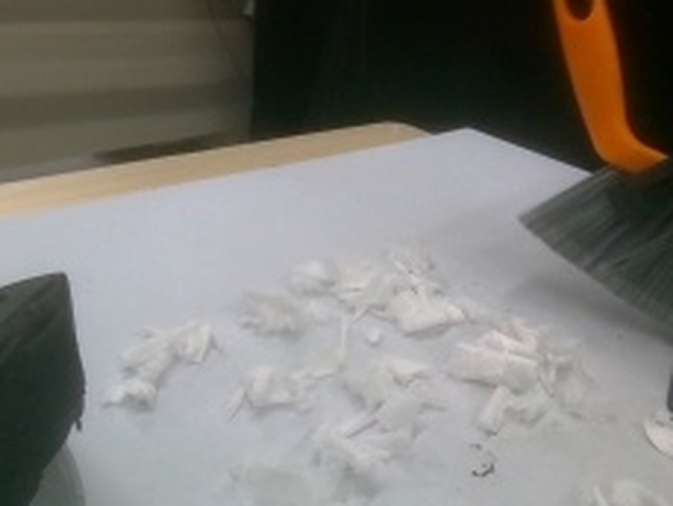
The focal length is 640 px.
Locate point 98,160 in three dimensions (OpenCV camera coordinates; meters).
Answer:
(-0.615, -0.239, 1.623)

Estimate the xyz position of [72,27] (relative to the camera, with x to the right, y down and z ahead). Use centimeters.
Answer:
(-61.1, -51.9, 144.6)

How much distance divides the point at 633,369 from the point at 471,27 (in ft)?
3.393

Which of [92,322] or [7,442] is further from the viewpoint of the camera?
[92,322]

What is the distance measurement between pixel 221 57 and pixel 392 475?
1682 mm

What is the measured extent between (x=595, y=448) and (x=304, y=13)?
1425mm

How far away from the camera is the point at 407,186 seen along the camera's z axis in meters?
0.538

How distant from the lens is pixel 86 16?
4.782 ft

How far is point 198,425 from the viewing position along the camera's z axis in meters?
0.257

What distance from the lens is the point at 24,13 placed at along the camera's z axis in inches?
53.47

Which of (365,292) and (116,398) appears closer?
(116,398)

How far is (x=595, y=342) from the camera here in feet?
1.177

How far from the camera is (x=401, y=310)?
1.149ft

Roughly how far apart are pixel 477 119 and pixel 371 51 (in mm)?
334

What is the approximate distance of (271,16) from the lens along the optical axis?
5.129 feet

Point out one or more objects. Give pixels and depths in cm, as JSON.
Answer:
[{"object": "brush", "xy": [653, 219], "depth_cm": 34.7}]

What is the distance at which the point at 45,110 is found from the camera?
1.474 m

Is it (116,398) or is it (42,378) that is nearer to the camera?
(42,378)
